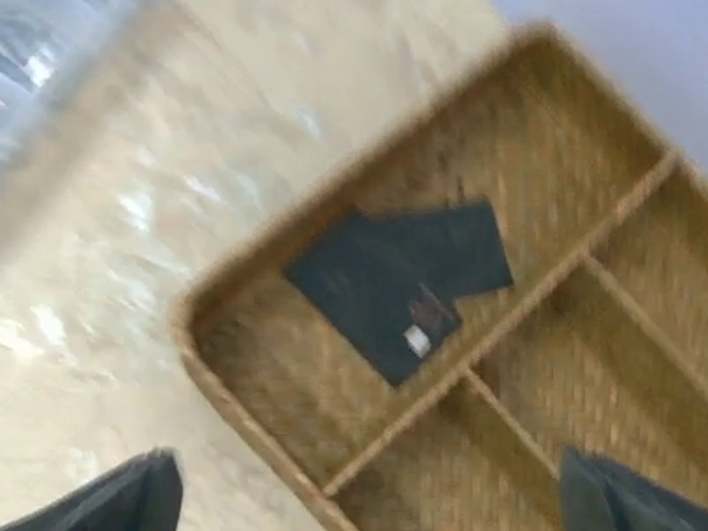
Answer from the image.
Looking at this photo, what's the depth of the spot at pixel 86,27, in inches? 14.8
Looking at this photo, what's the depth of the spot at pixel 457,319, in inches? 15.9
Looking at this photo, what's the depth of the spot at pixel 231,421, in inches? 13.8
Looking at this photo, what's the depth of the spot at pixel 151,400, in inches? 14.5
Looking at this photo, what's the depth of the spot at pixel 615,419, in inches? 15.9
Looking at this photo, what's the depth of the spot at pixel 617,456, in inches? 15.7
